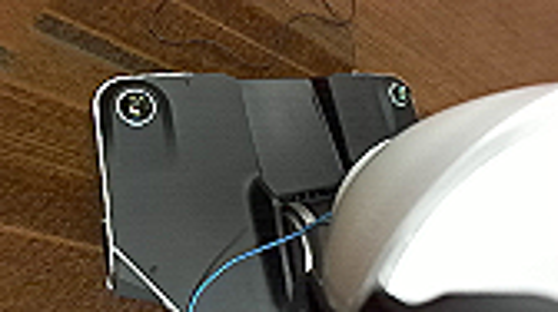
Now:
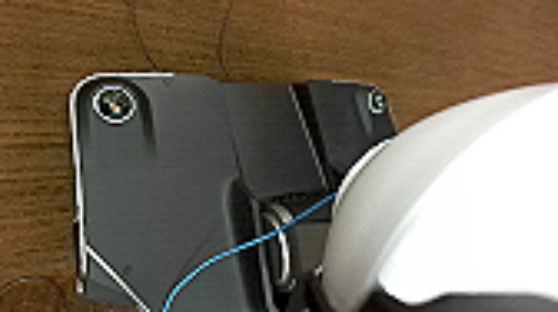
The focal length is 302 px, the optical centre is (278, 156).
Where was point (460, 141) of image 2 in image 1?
on the gripper
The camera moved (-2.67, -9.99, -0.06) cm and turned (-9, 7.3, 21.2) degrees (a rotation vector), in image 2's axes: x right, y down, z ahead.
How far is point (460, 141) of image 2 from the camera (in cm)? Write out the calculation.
Same point in image 1: it moves with the camera, so can't triangulate
Depth by eye ≈ 11.1 cm
